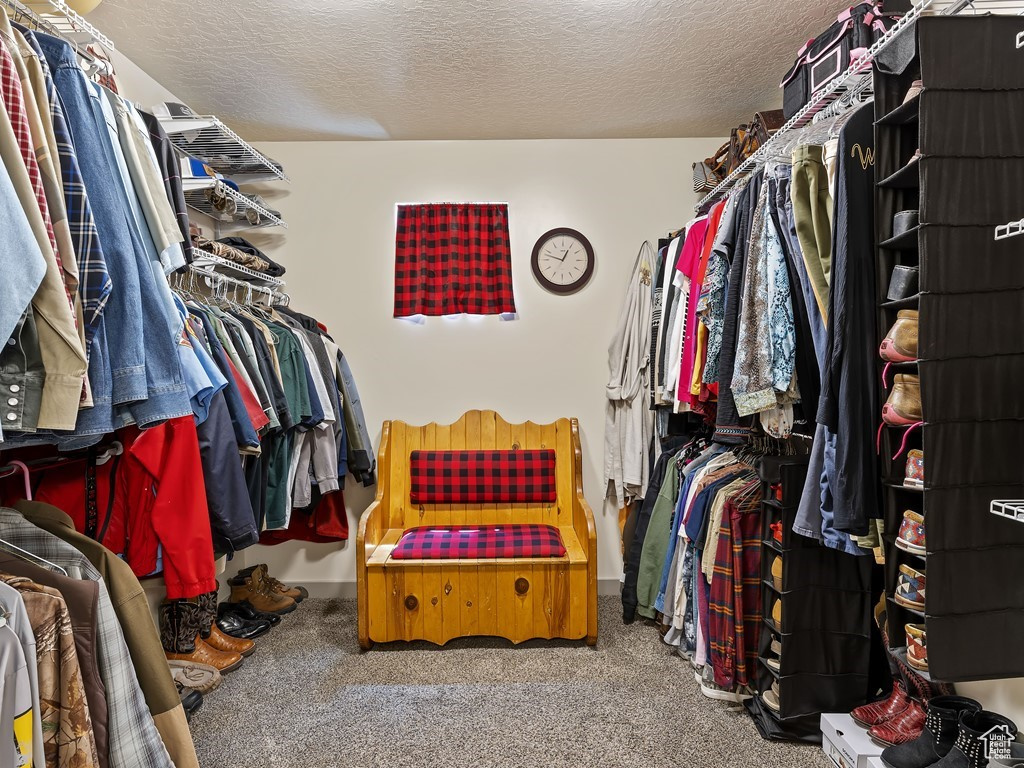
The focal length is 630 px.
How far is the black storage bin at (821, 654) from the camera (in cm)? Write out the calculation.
Opposite edges: (760, 652), (870, 654)
True size ~ 34.2 cm
Apparent size = sqrt((870 - 760)**2 + (654 - 652)**2) = 110 px
Depth = focal length * true size / apparent size = 630 * 34.2 / 110 = 195.9 cm
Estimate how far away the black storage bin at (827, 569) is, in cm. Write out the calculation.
Opposite edges: (770, 570), (871, 568)
True size ~ 31.4 cm
Apparent size = sqrt((871 - 770)**2 + (570 - 568)**2) = 101 px
Depth = focal length * true size / apparent size = 630 * 31.4 / 101 = 195.9 cm
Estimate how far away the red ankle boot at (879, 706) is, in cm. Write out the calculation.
Opposite edges: (857, 724), (906, 692)
True size ~ 17.1 cm
Apparent size = sqrt((906 - 857)**2 + (724 - 692)**2) = 59 px
Depth = focal length * true size / apparent size = 630 * 17.1 / 59 = 182.6 cm
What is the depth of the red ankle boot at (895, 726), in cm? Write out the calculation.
Opposite edges: (871, 737), (924, 703)
True size ~ 17.4 cm
Apparent size = sqrt((924 - 871)**2 + (737 - 703)**2) = 63 px
Depth = focal length * true size / apparent size = 630 * 17.4 / 63 = 174.0 cm
